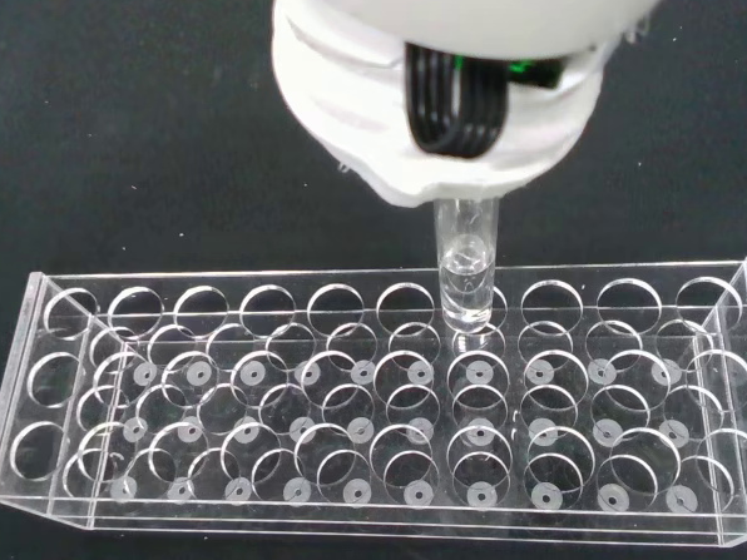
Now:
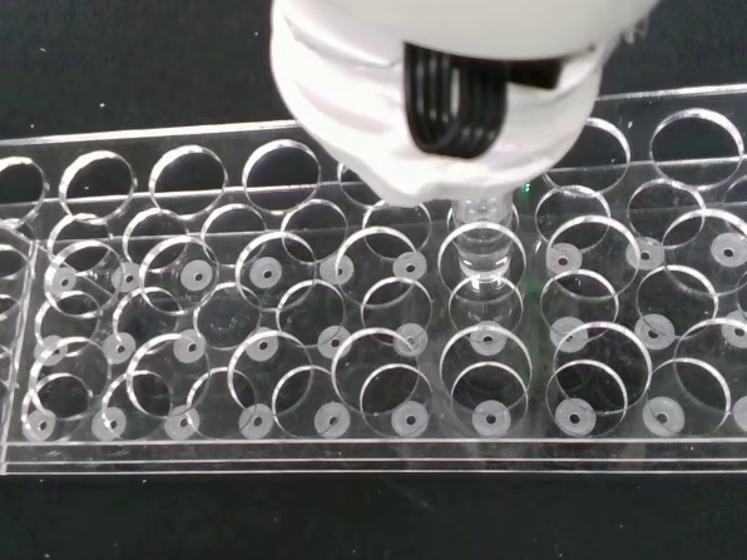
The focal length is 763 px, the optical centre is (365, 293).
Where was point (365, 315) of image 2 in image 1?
[385, 411]
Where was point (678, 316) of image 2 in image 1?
[624, 422]
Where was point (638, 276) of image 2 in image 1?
[591, 392]
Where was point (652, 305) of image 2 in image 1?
[604, 412]
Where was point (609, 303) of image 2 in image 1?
[570, 413]
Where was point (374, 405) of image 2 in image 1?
[391, 482]
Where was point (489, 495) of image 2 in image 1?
[479, 557]
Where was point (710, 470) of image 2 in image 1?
[646, 541]
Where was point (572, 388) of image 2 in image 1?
[544, 474]
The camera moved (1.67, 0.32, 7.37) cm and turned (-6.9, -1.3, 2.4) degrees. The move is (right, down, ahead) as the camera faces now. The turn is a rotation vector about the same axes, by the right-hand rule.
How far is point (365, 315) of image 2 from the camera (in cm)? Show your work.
In image 1: (385, 411)
Lens distortion: small
Without the rotation = (385, 411) rotated by (6.9, 1.3, -2.4) degrees = (405, 317)
Parallax in x = 405 - 365 = 40 px
Pixels from centre = 405 - 365 = 40 px
Depth = (focal length · move right - pixels from centre · move ahead) / parallax = (763 · 1.67 - 40 · 7.37) / 40 = (1274.21 - 294.8) / 40 = 979.41 / 40 = 24.5 cm
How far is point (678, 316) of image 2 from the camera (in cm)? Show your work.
In image 1: (624, 422)
Lens distortion: small
Without the rotation = (624, 422) rotated by (6.9, 1.3, -2.4) degrees = (643, 318)
Parallax in x = 643 - 678 = -35 px
Pixels from centre = 643 - 365 = 278 px
Depth = (focal length · move right - pixels from centre · move ahead) / parallax = (763 · 1.67 - 278 · 7.37) / (-35) = (1274.21 - 2048.86) / (-35) = -774.65 / (-35) = 22.1 cm
